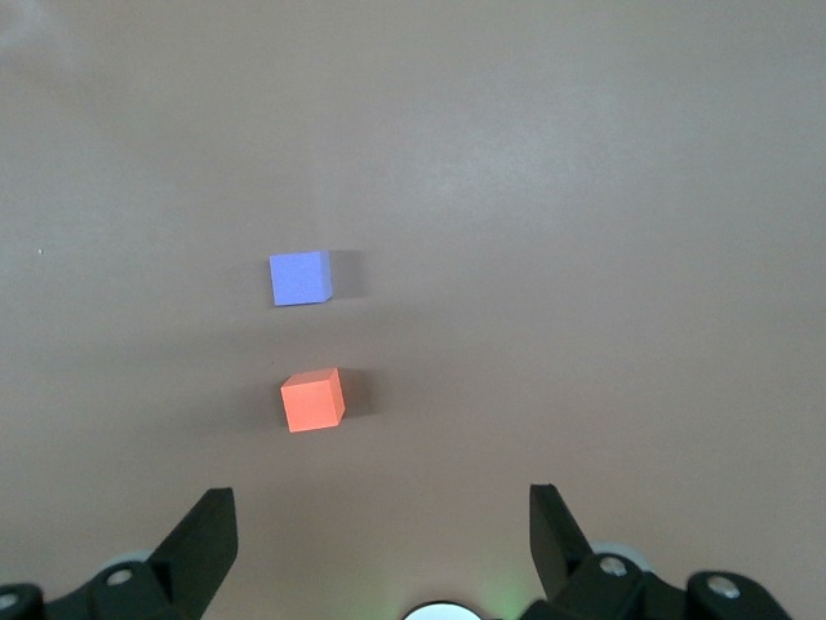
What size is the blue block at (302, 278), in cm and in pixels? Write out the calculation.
Real size ≈ 6.7 cm
Opposite edges: (273, 281), (329, 276)
Size in the image = √((329 − 273)² + (281 − 276)²) = 56 px
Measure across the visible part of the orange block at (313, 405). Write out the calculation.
Real size ≈ 7.0 cm
Opposite edges: (308, 373), (317, 427)
Size in the image = √((317 − 308)² + (427 − 373)²) = 55 px
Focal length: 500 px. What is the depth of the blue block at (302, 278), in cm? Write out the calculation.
Depth = focal length × real size ÷ size in the image = 500 × 6.7 ÷ 56 = 59.8 cm
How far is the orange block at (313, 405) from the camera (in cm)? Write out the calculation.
Depth = focal length × real size ÷ size in the image = 500 × 7.0 ÷ 55 = 63.6 cm
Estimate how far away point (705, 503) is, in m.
0.700
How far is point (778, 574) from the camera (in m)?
0.717
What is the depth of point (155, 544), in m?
0.726
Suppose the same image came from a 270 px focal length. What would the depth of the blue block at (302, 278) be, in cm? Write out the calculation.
Depth = focal length × real size ÷ size in the image = 270 × 6.7 ÷ 56 = 32.3 cm
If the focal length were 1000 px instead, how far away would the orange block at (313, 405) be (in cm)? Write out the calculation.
Depth = focal length × real size ÷ size in the image = 1000 × 7.0 ÷ 55 = 127.3 cm
